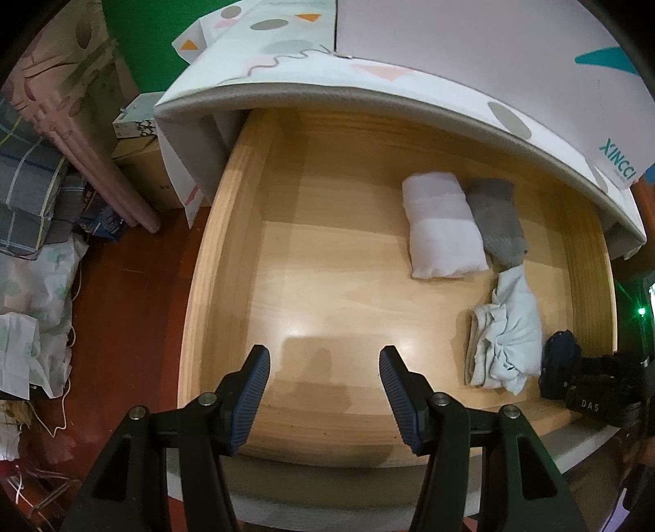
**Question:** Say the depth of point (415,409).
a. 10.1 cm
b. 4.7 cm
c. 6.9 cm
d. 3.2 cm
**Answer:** c. 6.9 cm

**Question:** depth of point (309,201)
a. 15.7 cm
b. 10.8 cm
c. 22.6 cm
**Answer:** c. 22.6 cm

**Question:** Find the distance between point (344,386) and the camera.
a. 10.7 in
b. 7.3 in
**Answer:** b. 7.3 in

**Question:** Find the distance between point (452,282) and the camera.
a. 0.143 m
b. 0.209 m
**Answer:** b. 0.209 m

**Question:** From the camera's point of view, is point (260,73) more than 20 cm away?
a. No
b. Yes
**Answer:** a. No

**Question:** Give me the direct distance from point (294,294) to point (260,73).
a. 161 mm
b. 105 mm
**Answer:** a. 161 mm

